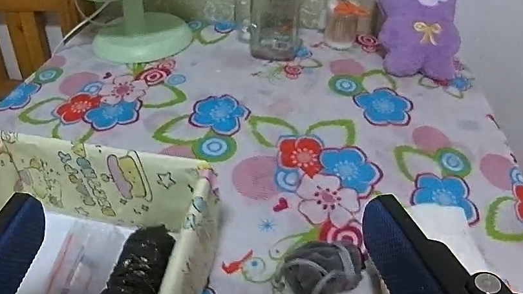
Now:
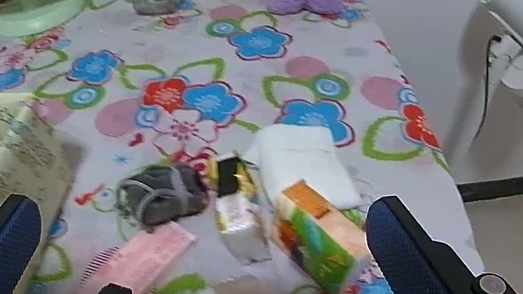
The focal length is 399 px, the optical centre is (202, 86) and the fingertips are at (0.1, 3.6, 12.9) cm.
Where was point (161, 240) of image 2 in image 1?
out of view
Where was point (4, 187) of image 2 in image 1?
[189, 273]
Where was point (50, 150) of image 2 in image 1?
[213, 220]
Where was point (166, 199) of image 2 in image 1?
[337, 280]
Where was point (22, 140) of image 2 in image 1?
[202, 218]
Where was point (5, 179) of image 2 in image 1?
[191, 264]
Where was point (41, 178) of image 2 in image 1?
[206, 253]
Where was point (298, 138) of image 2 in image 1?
[444, 220]
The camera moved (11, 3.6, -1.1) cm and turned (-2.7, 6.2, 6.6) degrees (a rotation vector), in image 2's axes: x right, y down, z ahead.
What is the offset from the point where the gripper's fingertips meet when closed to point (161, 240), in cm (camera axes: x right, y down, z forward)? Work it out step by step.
Same point in image 1: out of view, so can't triangulate
Depth by eye ≈ 27.7 cm
Right of the camera ≈ -3.0 cm
Down from the camera ≈ 11.4 cm
From the fingertips = (right, down, depth) − fingertips = (-3.0, 11.4, 27.7) − (0.1, 3.6, 12.9) = (-3.1, 7.8, 14.8) cm
Between the fingers? no
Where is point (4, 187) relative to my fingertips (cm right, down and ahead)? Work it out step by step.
Same point in image 1: (189, 273)
Lens distortion: too large to triangulate
Depth by eye ≈ 23.1 cm
Right of the camera ≈ -12.9 cm
Down from the camera ≈ 6.6 cm
From the fingertips = (right, down, depth) − fingertips = (-12.9, 6.6, 23.1) − (0.1, 3.6, 12.9) = (-13.0, 3.0, 10.2) cm
Between the fingers? no
